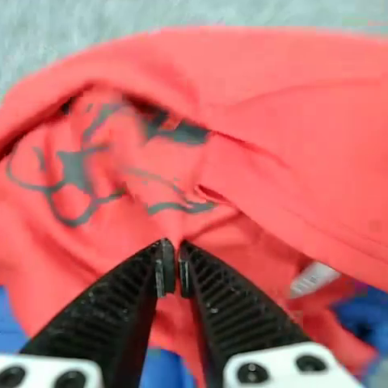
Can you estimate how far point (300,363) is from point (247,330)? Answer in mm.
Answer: 15 mm
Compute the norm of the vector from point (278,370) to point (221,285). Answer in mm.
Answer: 34 mm
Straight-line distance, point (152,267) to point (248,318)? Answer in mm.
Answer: 37 mm
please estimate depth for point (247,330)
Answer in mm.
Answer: 89 mm
